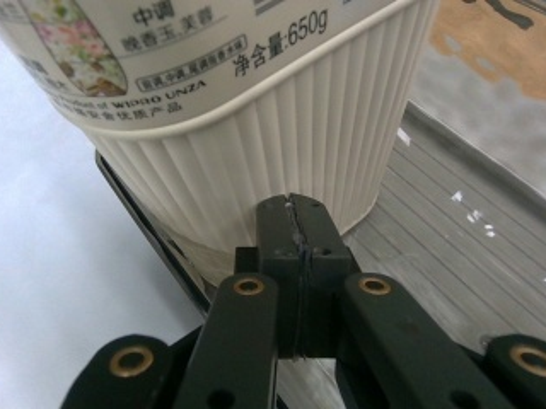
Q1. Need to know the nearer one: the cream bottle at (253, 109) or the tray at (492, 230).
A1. The cream bottle

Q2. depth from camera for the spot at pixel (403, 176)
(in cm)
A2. 19.0 centimetres

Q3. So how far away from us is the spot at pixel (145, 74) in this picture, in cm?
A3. 5.5 centimetres

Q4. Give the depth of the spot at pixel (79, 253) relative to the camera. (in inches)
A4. 7.3 inches

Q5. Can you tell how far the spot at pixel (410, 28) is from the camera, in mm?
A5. 85 millimetres

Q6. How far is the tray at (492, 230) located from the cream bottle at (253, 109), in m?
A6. 0.148 metres

